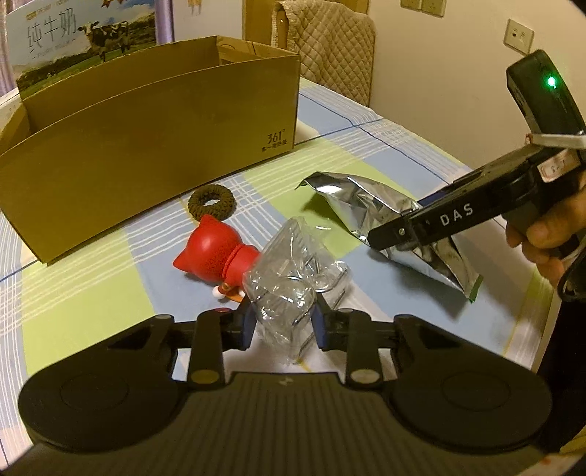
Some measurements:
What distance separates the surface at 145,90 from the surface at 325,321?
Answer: approx 21.0 centimetres
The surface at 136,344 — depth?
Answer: It's about 7.6 centimetres away.
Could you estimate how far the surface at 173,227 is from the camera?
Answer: The camera is 25.1 centimetres from the surface at 173,227.
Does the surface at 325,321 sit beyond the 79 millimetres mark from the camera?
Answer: yes
